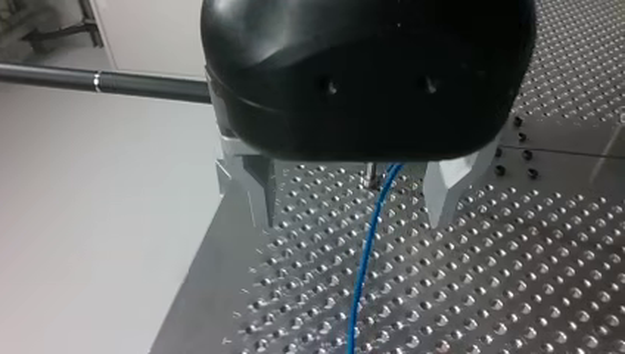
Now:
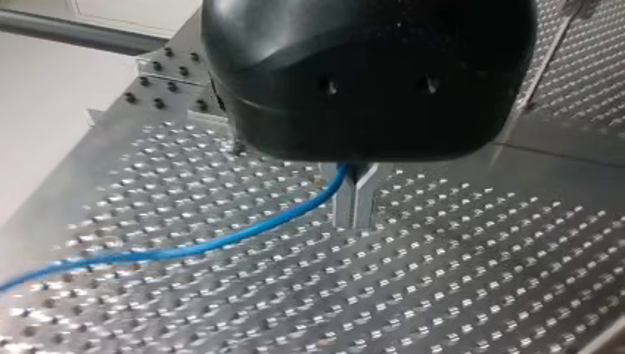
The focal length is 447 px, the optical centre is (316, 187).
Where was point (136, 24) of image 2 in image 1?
[172, 74]
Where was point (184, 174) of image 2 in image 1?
[335, 212]
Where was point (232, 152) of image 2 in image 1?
[371, 187]
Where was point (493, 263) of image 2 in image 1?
out of view
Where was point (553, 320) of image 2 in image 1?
out of view
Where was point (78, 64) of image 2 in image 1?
[122, 116]
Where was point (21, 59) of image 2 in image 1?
[67, 117]
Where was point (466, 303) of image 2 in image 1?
out of view
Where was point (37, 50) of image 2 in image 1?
[81, 107]
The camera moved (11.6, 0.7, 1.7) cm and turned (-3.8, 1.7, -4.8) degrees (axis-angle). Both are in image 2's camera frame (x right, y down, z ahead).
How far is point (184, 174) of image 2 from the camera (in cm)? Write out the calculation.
In image 1: (335, 212)
Lens distortion: small
With the camera's turn undone = (335, 212) rotated by (3.8, -1.7, 4.8) degrees = (321, 183)
Parallax in x = 321 - 184 = 137 px
Pixels from centre = 321 - 316 = 5 px
Depth = (focal length · move right - pixels from centre · move ahead) / parallax = (447 · 11.6 - 5 · 1.7) / 137 = (5185.2 - 8.5) / 137 = 5176.7 / 137 = 37.8 cm
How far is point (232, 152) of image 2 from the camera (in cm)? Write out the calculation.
In image 1: (371, 187)
Lens distortion: small
With the camera's turn undone = (371, 187) rotated by (3.8, -1.7, 4.8) degrees = (359, 161)
Parallax in x = 359 - 232 = 127 px
Pixels from centre = 359 - 316 = 43 px
Depth = (focal length · move right - pixels from centre · move ahead) / parallax = (447 · 11.6 - 43 · 1.7) / 127 = (5185.2 - 73.1) / 127 = 5112.1 / 127 = 40.3 cm
